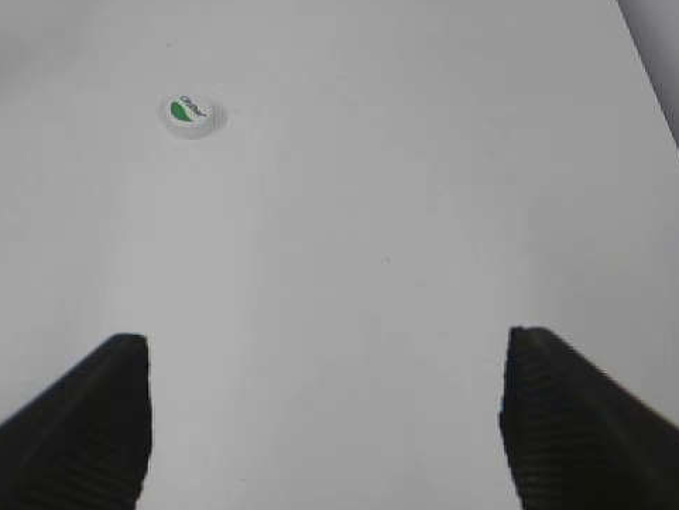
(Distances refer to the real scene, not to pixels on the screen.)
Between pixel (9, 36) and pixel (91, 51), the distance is 5.6 centimetres.
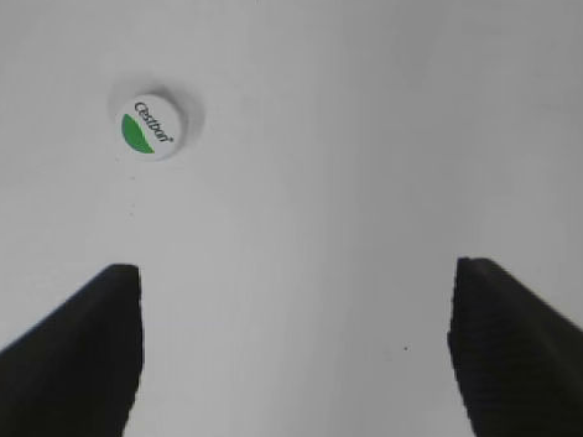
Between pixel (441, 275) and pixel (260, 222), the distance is 9.0 centimetres.
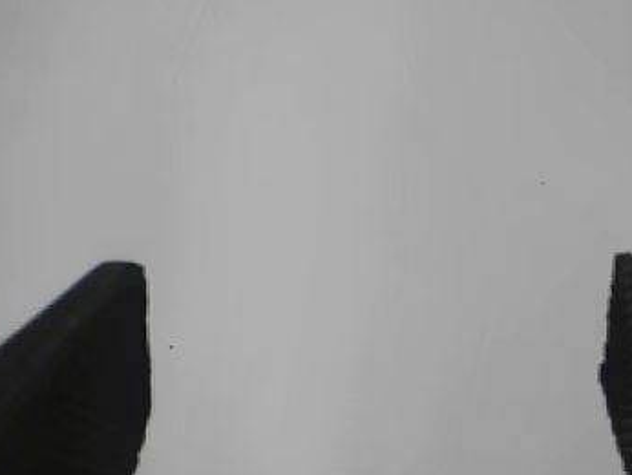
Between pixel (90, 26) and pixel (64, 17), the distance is 1.5 centimetres.
